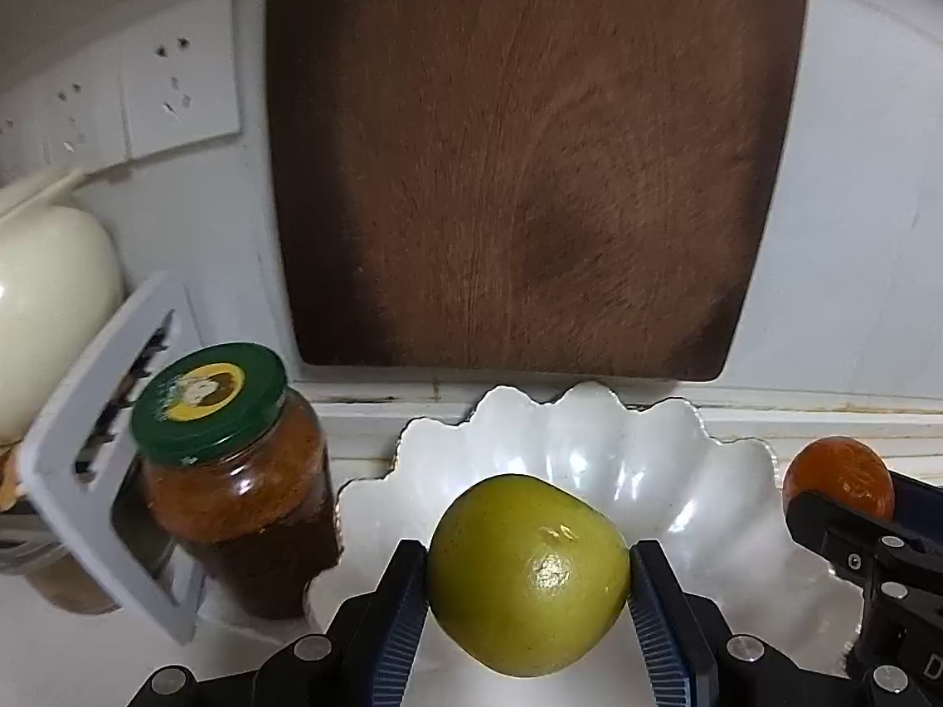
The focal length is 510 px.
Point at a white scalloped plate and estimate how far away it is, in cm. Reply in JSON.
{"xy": [617, 431], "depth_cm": 34.5}
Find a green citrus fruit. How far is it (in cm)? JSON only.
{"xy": [530, 576], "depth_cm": 9.7}
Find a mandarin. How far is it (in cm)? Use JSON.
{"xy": [838, 476], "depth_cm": 15.4}
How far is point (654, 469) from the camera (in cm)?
34.2
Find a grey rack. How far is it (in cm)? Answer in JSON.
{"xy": [103, 456], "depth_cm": 18.5}
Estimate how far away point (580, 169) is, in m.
0.230
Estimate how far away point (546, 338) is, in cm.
29.3
